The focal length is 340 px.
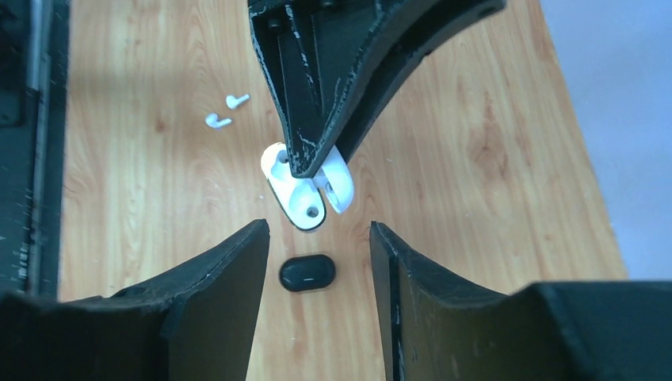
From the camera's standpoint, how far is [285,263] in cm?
39.9

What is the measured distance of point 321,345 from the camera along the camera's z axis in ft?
1.301

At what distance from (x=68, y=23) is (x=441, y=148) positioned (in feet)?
1.801

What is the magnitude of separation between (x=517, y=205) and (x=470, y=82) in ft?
0.622

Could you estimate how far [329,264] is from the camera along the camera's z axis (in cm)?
40.0

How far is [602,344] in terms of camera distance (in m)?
0.030

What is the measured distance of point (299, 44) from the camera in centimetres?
15.1

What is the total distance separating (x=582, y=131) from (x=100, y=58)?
68.8cm

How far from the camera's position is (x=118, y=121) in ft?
1.436

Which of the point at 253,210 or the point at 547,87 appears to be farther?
the point at 547,87

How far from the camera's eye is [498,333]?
0.040 m

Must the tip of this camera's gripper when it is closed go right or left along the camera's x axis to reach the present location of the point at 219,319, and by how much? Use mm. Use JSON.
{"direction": "left", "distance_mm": 22}

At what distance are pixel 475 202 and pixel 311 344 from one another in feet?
0.915

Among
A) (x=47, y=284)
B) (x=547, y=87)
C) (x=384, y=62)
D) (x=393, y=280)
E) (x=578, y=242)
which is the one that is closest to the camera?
(x=393, y=280)

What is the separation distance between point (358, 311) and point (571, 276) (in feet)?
0.941

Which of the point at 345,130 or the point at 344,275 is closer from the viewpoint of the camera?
the point at 345,130

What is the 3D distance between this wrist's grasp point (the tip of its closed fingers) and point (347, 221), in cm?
28.7

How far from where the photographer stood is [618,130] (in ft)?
1.447

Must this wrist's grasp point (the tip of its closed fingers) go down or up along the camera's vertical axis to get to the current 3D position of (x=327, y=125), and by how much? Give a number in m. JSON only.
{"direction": "up", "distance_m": 0.047}

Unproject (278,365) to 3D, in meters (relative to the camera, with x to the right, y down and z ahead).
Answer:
(-0.062, 0.202, 0.387)

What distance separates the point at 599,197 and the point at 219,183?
520 mm

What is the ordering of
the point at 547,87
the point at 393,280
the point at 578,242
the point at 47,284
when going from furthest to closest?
1. the point at 547,87
2. the point at 578,242
3. the point at 47,284
4. the point at 393,280

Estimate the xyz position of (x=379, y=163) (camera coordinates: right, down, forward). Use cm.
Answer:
(6.3, -3.4, 45.6)

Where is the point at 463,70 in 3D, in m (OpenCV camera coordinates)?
(0.194, -0.175, 0.503)

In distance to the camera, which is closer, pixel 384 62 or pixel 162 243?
pixel 384 62

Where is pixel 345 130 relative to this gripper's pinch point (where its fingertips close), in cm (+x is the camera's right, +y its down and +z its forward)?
(1.3, -4.9, 3.6)

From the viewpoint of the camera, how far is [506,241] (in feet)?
1.464
